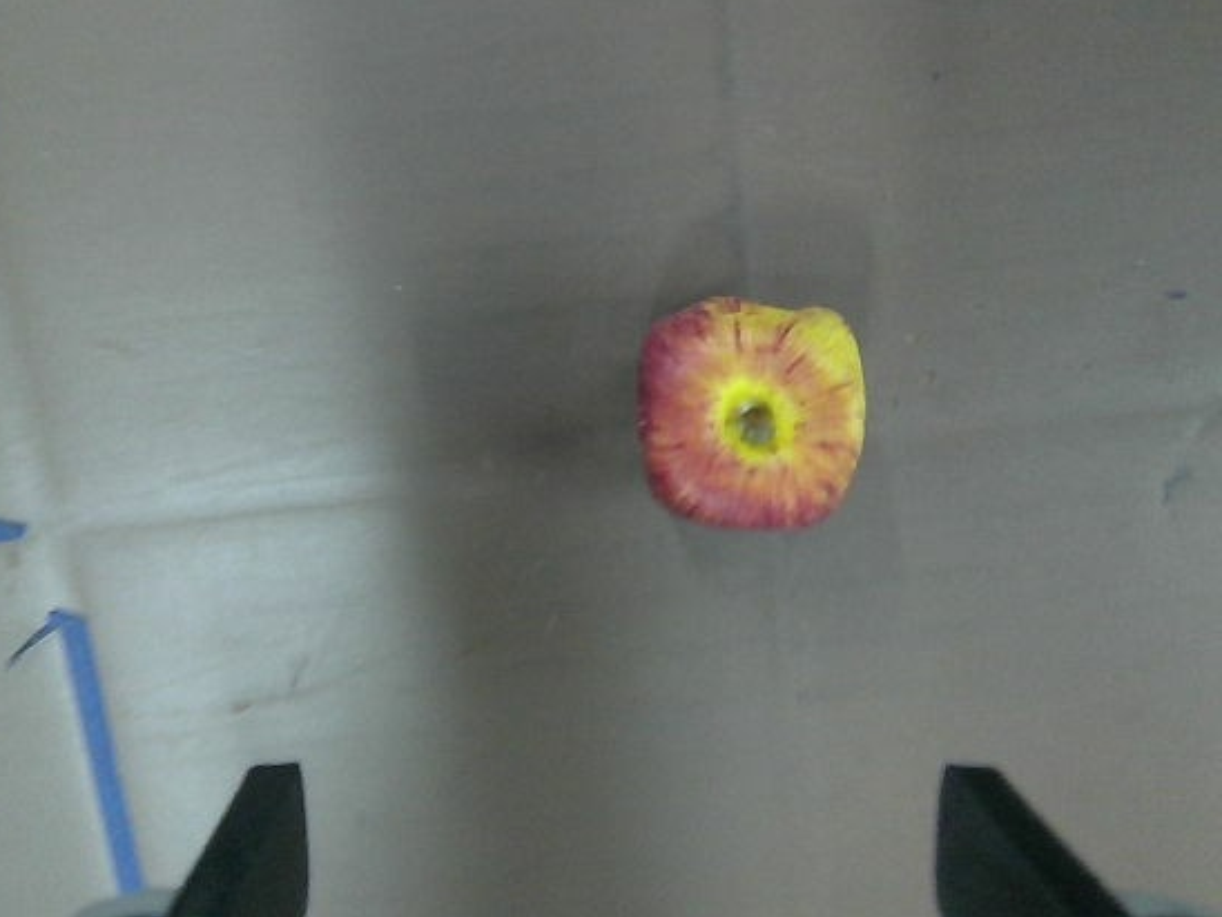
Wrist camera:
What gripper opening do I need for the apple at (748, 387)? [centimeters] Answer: roughly 5.8 cm
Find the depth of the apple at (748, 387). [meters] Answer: Estimated at 0.273 m.
